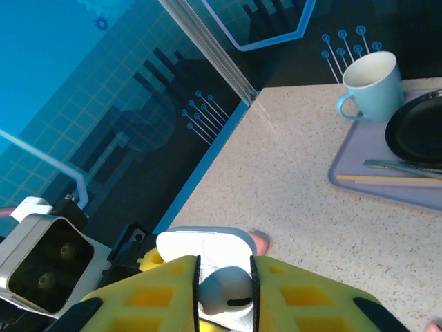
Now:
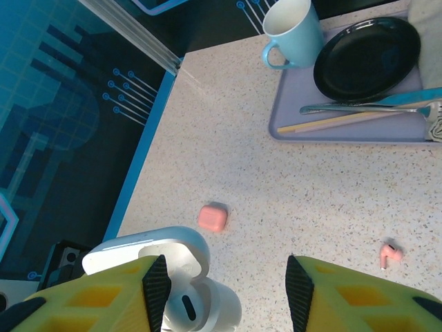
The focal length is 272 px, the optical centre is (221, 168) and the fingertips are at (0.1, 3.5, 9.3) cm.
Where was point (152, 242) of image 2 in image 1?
[215, 234]
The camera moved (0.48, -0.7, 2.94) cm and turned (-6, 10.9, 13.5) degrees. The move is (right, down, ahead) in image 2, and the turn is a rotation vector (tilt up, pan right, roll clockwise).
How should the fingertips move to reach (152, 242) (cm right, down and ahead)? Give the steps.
In image 1: (215, 234)
Lens distortion: small
Without the rotation = (215, 234) rotated by (6, -10.9, -13.5) degrees = (176, 211)
Shift in y = 211 - 242 = -31 px
Pixels from centre = 211 - 168 = 43 px
Depth = (focal length * move down - pixels from centre * move ahead) / shift = (272 * (-0.7) - 43 * 2.94) / (-31) = (-190.4 - 126.42) / (-31) = -316.82 / (-31) = 10.2 cm
Right of the camera = (x - centre x) * depth / focal length = (152 - 221) * 10.2 / 272 = -2.6 cm
Down from the camera = (y - centre y) * depth / focal length = (242 - 168) * 10.2 / 272 = 2.8 cm
Offset = (right, down, depth) - fingertips = (-2.6, 2.8, 10.2) - (0.1, 3.5, 9.3) = (-2.7, -0.7, 0.9) cm
Between the fingers? maybe
